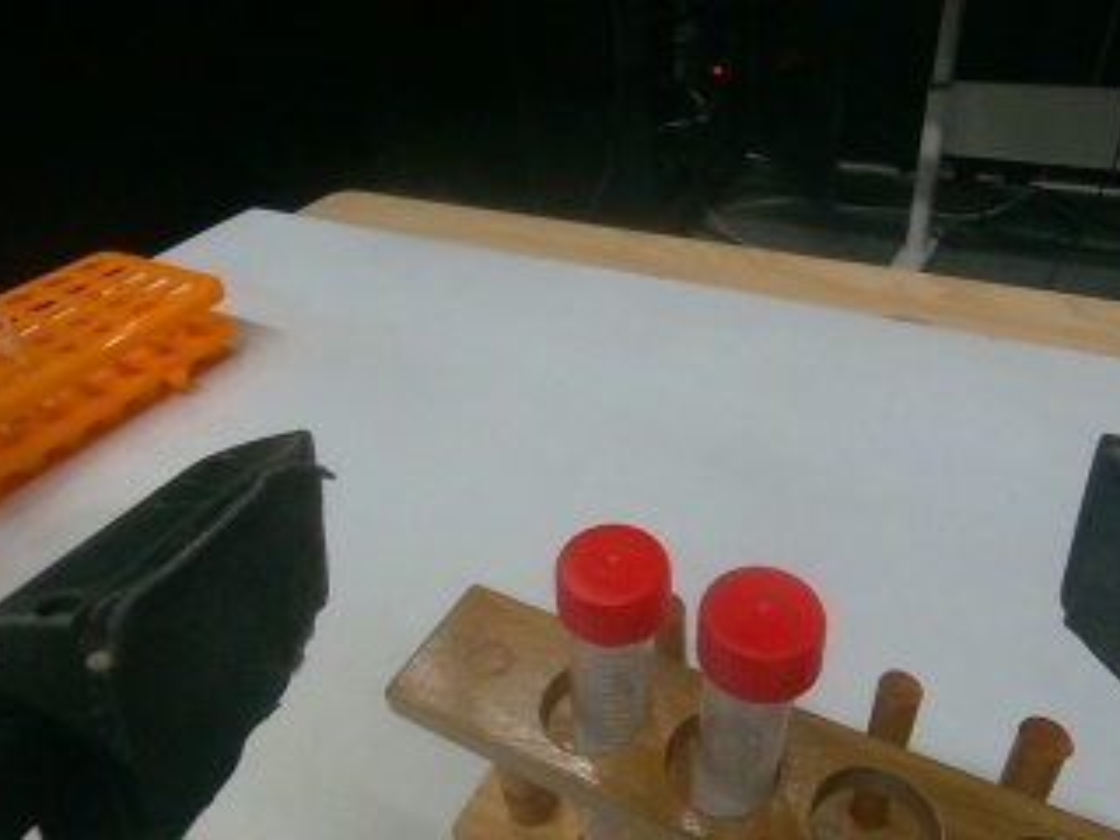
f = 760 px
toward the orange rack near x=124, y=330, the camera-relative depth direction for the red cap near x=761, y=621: farther
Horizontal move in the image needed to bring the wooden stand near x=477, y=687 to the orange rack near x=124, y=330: left.
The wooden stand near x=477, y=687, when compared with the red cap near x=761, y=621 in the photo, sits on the left.
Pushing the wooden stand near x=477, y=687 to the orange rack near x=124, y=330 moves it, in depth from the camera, farther
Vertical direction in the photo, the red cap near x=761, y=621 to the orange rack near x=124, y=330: up.
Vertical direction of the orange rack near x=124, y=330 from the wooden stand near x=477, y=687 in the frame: up
